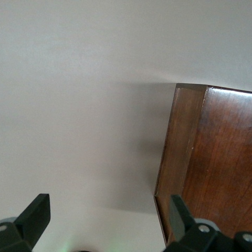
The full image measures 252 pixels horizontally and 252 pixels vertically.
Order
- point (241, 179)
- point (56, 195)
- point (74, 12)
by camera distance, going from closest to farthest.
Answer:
point (241, 179), point (74, 12), point (56, 195)

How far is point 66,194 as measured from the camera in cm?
62.8

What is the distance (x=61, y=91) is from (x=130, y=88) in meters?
0.191

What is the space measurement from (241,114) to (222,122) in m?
0.035

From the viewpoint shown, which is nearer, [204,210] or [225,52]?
[204,210]

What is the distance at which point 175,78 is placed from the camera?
0.552 metres

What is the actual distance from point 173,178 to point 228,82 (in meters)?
0.304

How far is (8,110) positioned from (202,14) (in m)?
0.581

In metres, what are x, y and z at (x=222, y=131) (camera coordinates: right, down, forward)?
(0.173, 0.010, 0.365)

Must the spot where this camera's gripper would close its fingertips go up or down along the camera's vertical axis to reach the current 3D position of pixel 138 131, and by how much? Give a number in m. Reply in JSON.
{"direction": "up", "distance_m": 0.047}

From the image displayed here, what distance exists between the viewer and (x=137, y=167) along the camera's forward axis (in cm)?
60.7

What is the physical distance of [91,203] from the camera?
0.635 metres

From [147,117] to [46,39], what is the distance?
34.2 centimetres

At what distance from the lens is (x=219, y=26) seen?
0.523 m

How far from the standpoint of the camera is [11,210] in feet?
2.103

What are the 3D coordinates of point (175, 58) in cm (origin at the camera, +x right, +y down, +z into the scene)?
(13.0, -17.8, 54.1)

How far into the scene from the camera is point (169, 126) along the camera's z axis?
57.0 centimetres

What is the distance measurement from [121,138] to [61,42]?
307 millimetres

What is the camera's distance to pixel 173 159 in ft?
1.587

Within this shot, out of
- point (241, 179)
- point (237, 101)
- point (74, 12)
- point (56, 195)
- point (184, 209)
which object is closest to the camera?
point (184, 209)

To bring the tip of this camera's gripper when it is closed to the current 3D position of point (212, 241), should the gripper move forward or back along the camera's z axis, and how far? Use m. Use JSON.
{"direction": "back", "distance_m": 0.065}

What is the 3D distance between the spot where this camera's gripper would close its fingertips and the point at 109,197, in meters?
0.493

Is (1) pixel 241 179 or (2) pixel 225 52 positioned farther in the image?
(2) pixel 225 52

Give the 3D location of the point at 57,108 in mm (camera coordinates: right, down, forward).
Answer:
(-192, -51, 570)

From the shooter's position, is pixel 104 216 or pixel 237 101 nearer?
pixel 237 101

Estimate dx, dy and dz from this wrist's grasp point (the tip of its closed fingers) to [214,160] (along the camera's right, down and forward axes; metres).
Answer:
(0.176, -0.001, 0.213)

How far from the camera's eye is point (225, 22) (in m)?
0.522
